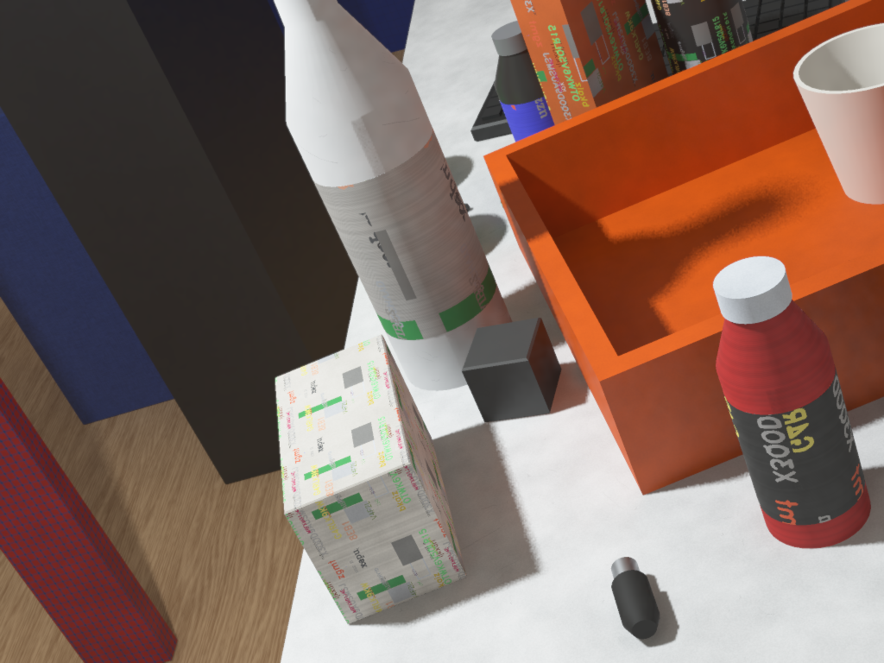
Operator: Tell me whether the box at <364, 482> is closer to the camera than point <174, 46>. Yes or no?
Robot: Yes.
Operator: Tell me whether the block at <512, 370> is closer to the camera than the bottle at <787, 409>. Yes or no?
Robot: No.
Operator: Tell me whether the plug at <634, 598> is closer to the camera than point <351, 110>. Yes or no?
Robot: Yes.
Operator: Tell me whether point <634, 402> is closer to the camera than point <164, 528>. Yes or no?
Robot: Yes.
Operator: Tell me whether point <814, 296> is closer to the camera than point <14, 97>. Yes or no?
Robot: Yes.
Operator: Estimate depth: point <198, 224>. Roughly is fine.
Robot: Approximately 222 centimeters.
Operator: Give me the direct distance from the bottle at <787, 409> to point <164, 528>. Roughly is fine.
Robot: Approximately 208 centimeters.
